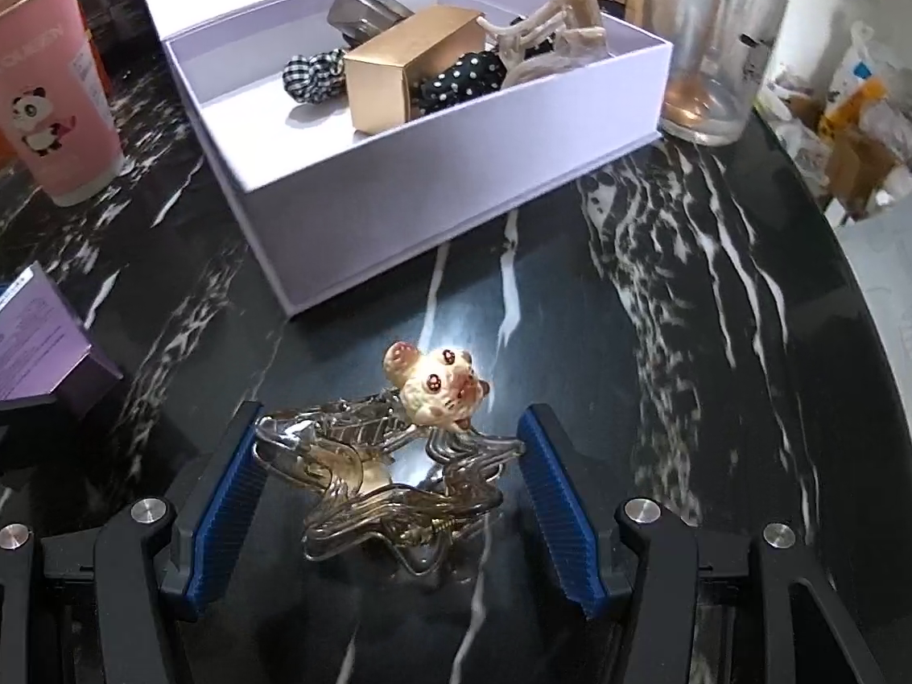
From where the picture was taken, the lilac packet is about 11.9cm away.
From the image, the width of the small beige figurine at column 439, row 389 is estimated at 2.1cm.
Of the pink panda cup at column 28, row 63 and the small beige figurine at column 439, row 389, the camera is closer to the small beige figurine.
